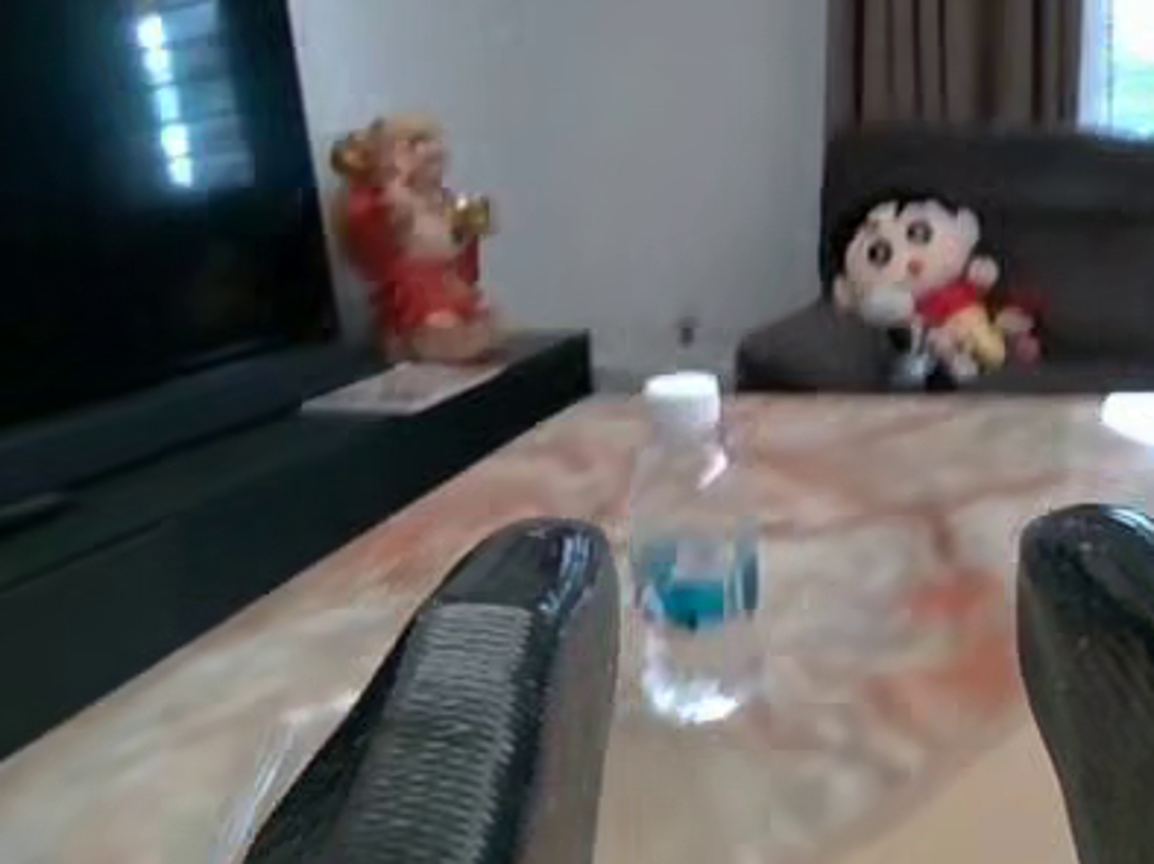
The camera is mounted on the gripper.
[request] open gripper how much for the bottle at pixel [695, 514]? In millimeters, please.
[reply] 50 millimeters
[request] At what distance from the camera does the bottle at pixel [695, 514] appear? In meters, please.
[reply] 0.465 meters
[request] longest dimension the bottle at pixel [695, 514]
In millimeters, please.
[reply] 141 millimeters
